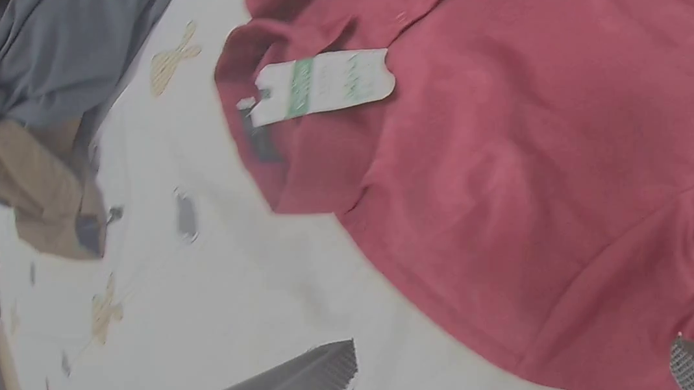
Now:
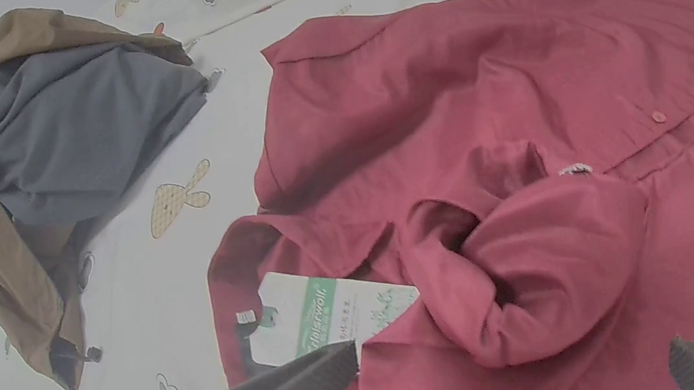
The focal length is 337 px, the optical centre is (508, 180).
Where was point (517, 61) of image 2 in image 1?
out of view
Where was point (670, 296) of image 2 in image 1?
[580, 41]
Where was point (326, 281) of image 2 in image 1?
[307, 59]
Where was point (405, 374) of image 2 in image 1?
[372, 106]
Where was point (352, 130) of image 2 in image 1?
out of view
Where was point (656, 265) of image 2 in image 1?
[569, 20]
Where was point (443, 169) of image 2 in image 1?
out of view
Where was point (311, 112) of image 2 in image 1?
out of view
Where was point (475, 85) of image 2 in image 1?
out of view
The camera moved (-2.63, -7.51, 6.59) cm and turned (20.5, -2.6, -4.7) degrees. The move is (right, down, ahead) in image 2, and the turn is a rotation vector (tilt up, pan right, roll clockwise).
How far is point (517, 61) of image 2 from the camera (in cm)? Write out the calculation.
Match in image 1: out of view, so can't triangulate
Depth ≈ 28.2 cm
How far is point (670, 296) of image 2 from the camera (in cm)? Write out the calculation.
Match in image 1: (580, 41)
Lens distortion: too large to triangulate
Depth ≈ 17.5 cm
